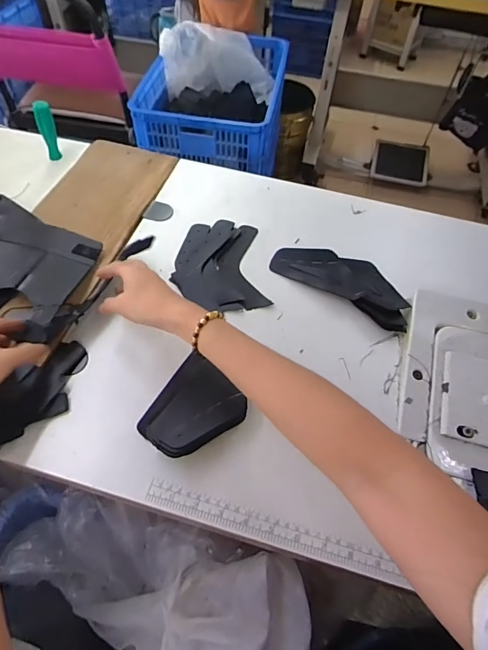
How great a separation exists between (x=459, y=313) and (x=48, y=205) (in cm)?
62.6

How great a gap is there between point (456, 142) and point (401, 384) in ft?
8.028

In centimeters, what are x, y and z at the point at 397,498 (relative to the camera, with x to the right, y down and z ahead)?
(10.6, 12.0, 27.8)

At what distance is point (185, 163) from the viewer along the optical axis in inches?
28.82

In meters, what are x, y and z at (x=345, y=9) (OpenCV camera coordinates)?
(0.423, -1.314, 1.683)

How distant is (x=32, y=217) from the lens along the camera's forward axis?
0.614 m

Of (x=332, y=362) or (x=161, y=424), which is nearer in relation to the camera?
(x=161, y=424)

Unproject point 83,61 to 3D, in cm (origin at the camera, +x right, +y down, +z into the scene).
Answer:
(-48.7, -79.9, 122.6)

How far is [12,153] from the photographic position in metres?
0.734

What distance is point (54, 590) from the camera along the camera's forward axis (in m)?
0.569

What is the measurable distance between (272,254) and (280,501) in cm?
33.8

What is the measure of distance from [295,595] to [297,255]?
1.422 ft

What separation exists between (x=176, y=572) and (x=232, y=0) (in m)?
1.912

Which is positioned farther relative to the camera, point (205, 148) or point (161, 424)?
point (205, 148)

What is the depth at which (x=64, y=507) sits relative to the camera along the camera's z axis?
55.5cm

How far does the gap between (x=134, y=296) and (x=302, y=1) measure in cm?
179.4

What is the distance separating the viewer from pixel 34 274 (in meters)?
0.539

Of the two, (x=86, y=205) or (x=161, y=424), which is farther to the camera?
(x=86, y=205)

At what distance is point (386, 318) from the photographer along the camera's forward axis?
0.532 meters

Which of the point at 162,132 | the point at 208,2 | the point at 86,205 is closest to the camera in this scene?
the point at 86,205

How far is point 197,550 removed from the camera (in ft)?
1.685

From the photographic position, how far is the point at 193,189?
687mm

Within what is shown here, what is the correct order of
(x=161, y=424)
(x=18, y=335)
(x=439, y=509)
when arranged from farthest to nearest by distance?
(x=18, y=335), (x=161, y=424), (x=439, y=509)
